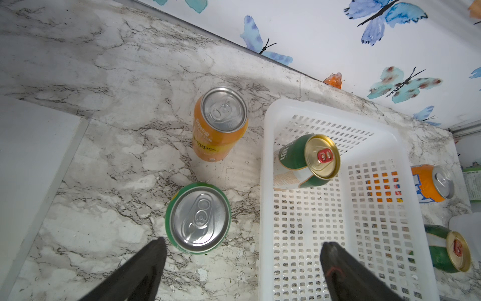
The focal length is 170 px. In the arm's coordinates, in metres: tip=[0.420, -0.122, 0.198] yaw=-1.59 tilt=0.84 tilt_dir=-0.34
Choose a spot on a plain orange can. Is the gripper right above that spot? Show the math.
Plain orange can: pixel (219, 125)
Going straight down, the gripper lands at: (218, 234)
Error right in the image ≈ -0.004 m
Error up in the image ≈ 0.102 m
Image right, in the arm's axes = (cos(yaw), sin(yaw)) = (cos(-1.59), sin(-1.59)) = (-0.019, -1.000)
Image up, in the arm's axes = (-sin(yaw), cos(yaw)) = (1.000, -0.019)
Move = error right × image right + error up × image up = -0.004 × (-0.019, -1.000) + 0.102 × (1.000, -0.019) = (0.102, 0.002) m
New position = tip + move = (0.420, -0.122) + (0.102, 0.002) = (0.522, -0.120) m
Length of the move = √(0.102² + 0.002²) = 0.102 m
Lined up (within 0.02 m)? 0.102 ≥ 0.02, so no
